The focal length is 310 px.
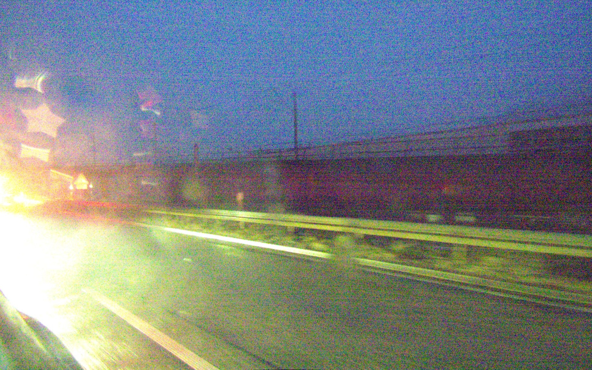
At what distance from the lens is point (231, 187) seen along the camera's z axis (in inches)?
1624

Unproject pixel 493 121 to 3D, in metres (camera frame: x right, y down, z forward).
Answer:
(13.11, -3.96, 20.00)

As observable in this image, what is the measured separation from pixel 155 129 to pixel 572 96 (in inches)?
1979

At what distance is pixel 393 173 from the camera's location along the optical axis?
17.1 meters

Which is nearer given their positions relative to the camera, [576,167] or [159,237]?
[159,237]

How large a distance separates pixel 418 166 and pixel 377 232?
11445 millimetres

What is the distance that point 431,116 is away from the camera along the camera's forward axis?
886 inches

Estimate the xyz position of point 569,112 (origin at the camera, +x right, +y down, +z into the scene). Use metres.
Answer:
(15.83, -3.95, 17.51)

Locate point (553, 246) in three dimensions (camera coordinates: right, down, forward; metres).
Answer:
(3.63, 0.85, 4.26)

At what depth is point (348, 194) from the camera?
92.3ft

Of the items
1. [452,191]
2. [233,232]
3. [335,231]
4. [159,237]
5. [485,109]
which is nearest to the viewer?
[335,231]

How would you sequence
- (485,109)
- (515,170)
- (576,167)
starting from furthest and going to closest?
(485,109), (515,170), (576,167)

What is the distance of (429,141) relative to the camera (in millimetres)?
22956

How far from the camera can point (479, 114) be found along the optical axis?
20.4 metres

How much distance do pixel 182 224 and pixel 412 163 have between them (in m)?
11.9

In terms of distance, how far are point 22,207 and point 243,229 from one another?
20.3 meters

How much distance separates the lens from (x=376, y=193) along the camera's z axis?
85.9ft

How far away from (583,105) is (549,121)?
1.59m

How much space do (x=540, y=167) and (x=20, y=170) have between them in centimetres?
8812

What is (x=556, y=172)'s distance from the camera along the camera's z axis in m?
12.4

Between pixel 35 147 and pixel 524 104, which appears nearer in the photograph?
pixel 524 104

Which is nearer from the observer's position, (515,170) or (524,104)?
(515,170)

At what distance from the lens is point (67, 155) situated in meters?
21.4
